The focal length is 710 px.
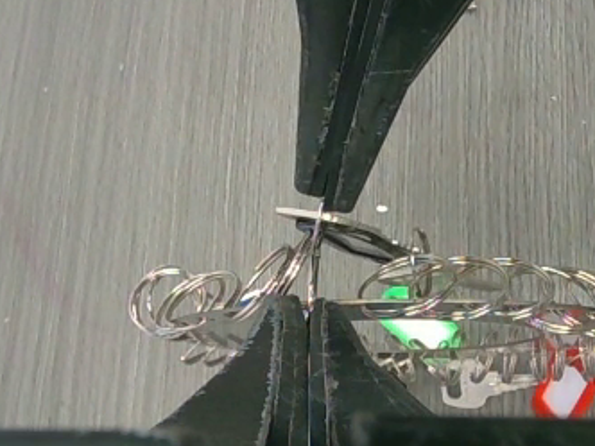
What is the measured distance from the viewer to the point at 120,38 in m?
0.459

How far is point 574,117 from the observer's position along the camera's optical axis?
1.040 feet

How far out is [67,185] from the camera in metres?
0.450

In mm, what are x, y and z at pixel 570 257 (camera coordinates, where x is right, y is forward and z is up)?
(120, 303, -15)

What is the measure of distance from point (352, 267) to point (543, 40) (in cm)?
14.3

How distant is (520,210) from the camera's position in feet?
1.044

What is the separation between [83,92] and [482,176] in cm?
27.1

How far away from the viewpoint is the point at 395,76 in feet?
0.387

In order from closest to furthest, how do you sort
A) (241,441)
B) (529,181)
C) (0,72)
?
(241,441) → (529,181) → (0,72)

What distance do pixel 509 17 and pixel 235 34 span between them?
0.523 ft

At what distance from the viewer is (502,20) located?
344 mm

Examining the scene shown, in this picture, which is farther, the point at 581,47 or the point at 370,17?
the point at 581,47

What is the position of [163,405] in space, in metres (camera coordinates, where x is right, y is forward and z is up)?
(-0.072, 0.380, -0.098)

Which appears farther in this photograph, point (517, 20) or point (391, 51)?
point (517, 20)

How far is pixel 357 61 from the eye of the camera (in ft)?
0.387

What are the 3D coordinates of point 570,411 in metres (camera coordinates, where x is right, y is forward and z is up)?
(0.112, 0.284, -0.077)

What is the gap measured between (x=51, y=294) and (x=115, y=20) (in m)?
0.182

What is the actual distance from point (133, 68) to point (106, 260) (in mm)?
123

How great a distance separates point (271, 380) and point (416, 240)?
248mm

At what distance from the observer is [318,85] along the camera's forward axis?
0.123 m

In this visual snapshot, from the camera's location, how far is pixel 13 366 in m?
0.436

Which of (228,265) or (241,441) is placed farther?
(228,265)

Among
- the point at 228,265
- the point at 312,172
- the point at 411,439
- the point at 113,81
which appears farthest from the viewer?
the point at 113,81
